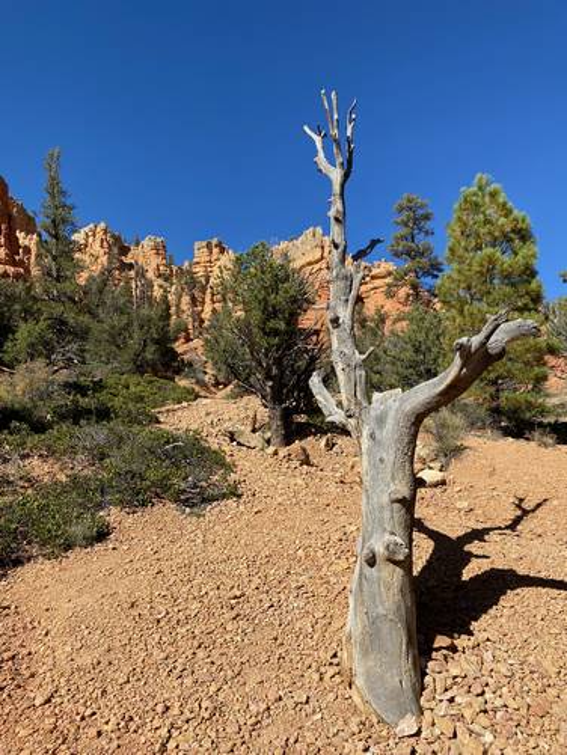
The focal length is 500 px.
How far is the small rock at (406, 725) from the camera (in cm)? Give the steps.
Opposite edges: (396, 726), (420, 726)
Actual span: about 16.0 cm
Span in pixels = 420 - 396 = 24 px
Distance from the camera = focal length * actual span / span in pixels = 500 * 16.0 / 24 = 333.3 cm
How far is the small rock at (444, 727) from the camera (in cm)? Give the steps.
Opposite edges: (448, 716), (448, 739)
Actual span: about 15.1 cm
Span in pixels = 739 - 716 = 23 px
Distance from the camera = focal length * actual span / span in pixels = 500 * 15.1 / 23 = 328.3 cm
